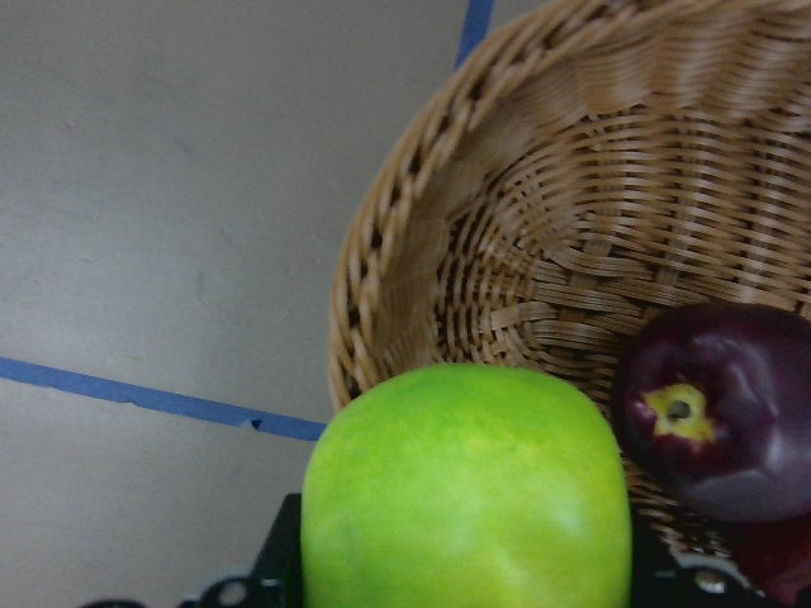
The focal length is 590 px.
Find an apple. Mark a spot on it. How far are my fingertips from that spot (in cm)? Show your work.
Where the fingertips would meet: pixel (451, 516), depth ≈ 16.0 cm
Apple: pixel (465, 487), depth ≈ 14.3 cm
Ahead = object depth - fingertip depth = 14.3 - 16.0 = -1.7 cm
Right of the fingertips ≈ 0.2 cm
Down from the fingertips ≈ -1.3 cm
Distance = √(ahead² + right² + down²) = √((-1.7)² + 0.2² + (-1.3)²) = 2.1 cm
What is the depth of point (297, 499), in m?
0.15
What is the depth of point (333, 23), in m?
0.24
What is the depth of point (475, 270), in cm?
24.7
